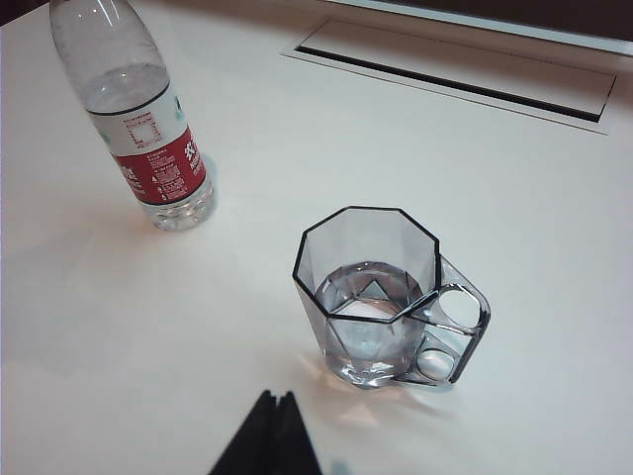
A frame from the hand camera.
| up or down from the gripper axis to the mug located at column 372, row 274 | down |
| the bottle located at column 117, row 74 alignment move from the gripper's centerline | left: 131 millimeters, up: 17 millimeters |
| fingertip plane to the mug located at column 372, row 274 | 183 millimeters |
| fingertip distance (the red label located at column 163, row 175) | 298 millimeters |
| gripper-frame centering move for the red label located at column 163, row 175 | left: 122 millimeters, down: 64 millimeters |
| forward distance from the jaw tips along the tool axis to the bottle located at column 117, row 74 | 244 millimeters |
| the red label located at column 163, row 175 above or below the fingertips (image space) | above |
